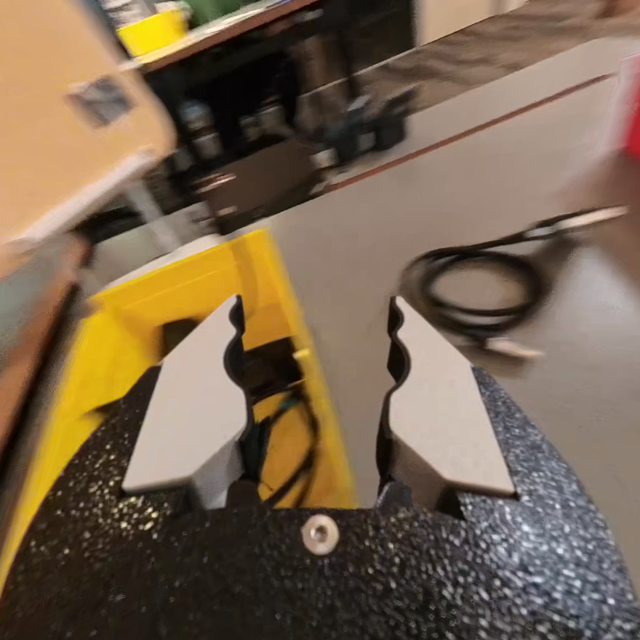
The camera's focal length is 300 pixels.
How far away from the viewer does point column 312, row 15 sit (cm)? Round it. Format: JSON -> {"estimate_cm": 137}
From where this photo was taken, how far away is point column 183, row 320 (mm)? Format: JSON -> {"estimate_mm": 370}
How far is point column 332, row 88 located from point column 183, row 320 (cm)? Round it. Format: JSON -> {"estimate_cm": 391}
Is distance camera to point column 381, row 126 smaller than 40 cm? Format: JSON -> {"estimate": false}
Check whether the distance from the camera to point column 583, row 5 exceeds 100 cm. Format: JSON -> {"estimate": true}
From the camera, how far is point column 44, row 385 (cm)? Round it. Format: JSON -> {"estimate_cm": 42}
